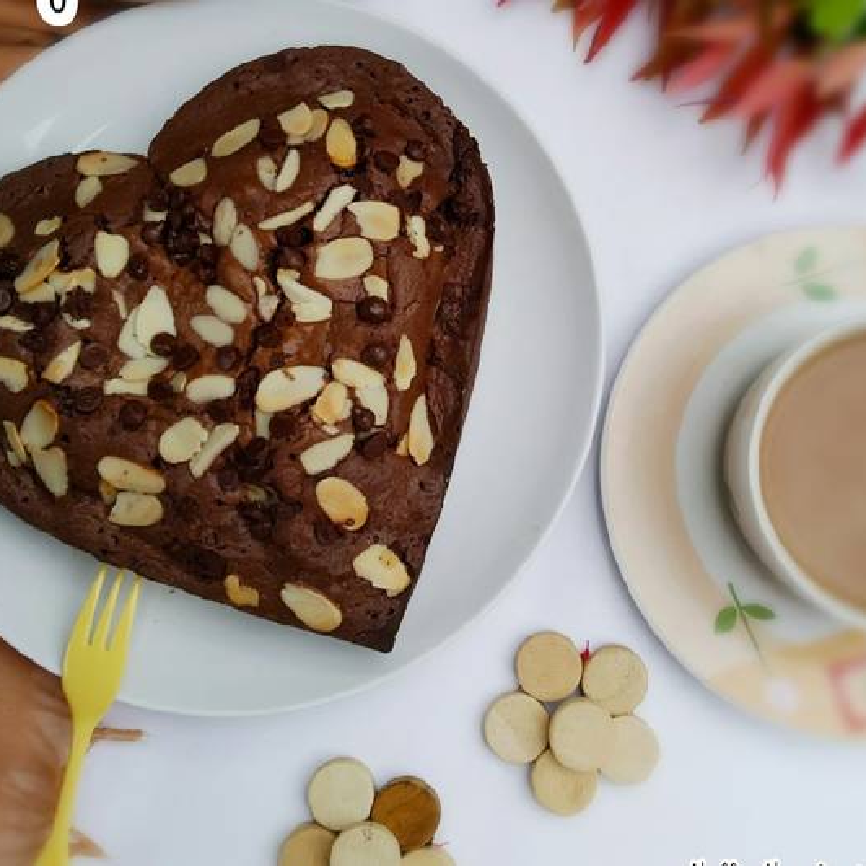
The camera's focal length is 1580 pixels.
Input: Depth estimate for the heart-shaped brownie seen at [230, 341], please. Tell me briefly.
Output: 441 mm, roughly.
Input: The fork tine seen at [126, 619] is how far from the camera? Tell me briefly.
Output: Roughly 464 mm from the viewpoint.
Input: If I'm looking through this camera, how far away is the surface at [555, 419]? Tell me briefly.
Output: About 472 mm from the camera.
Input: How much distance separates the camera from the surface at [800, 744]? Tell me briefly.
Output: The depth is 496 mm.
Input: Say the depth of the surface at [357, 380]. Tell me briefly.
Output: Its depth is about 438 mm.
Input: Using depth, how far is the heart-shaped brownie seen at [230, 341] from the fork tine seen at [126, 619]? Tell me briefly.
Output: Straight line: 91 mm.
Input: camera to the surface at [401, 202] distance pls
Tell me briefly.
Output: Somewhere near 444 mm.
